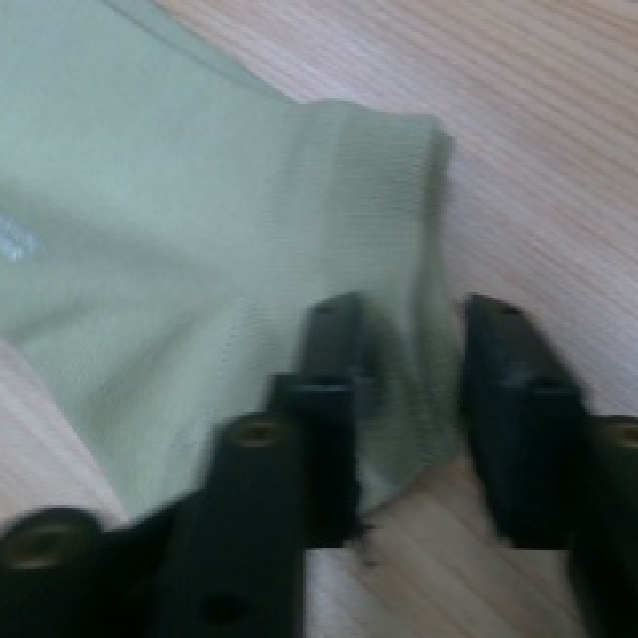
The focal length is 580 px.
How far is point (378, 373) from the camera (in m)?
0.099
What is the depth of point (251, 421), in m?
0.072
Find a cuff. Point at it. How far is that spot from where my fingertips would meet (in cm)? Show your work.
Where the fingertips would meet: pixel (401, 352), depth ≈ 11.2 cm
Cuff: pixel (378, 216), depth ≈ 10.5 cm
Forward = object depth − fingertip depth = 10.5 − 11.2 = -0.7 cm
Right of the fingertips ≈ -0.5 cm
Down from the fingertips ≈ -2.5 cm
Straight-line distance = √(forward² + right² + down²) = √((-0.7)² + (-0.5)² + (-2.5)²) = 2.6 cm
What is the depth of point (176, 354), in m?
0.105
